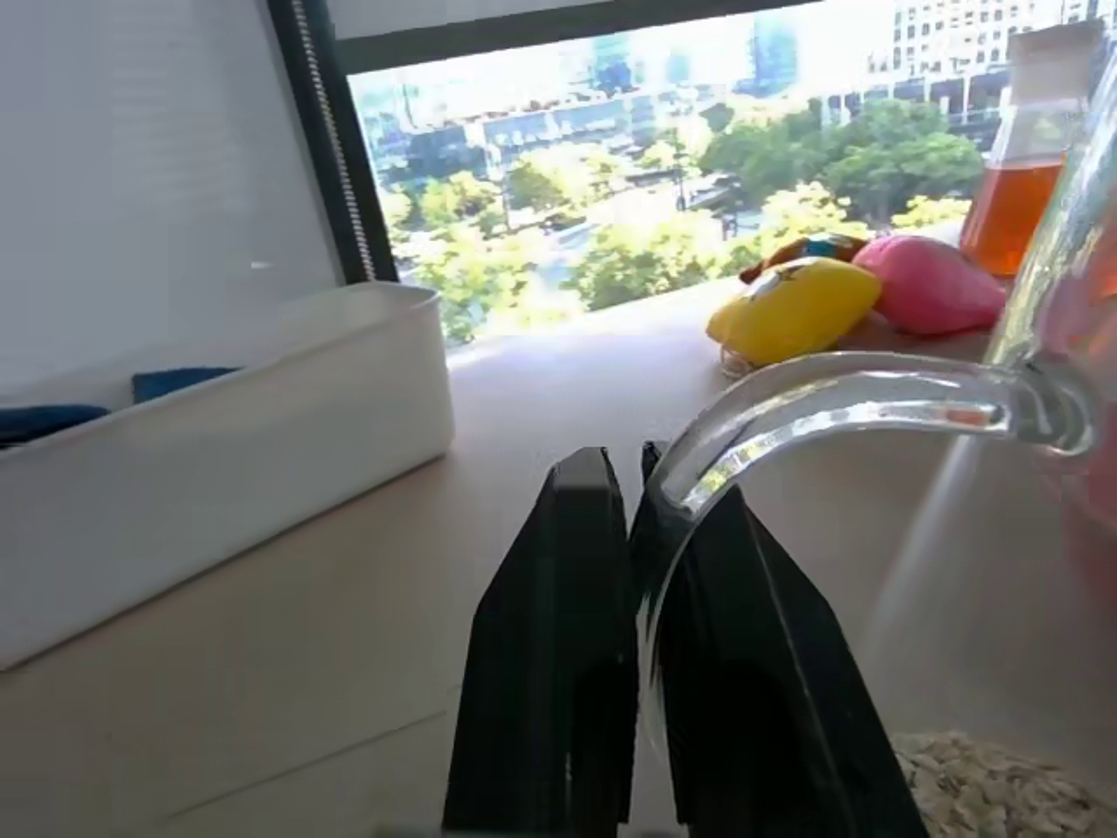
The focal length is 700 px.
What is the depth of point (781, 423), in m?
0.076
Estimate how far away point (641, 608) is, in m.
0.077
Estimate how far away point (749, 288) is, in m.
0.461
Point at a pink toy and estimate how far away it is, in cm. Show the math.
Pixel: (936, 292)
Opposite edges: (930, 240), (930, 334)
Apparent size = 334 - 240 = 94 px
Real size ≈ 6.0 cm
Distance from the camera = focal length · real size / apparent size = 700 · 6.0 / 94 = 44.7 cm
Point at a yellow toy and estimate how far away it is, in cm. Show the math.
Pixel: (808, 301)
Opposite edges: (741, 355), (850, 265)
Apparent size = √((850 - 741)² + (355 - 265)²) = 141 px
Real size ≈ 8.9 cm
Distance from the camera = focal length · real size / apparent size = 700 · 8.9 / 141 = 44.2 cm
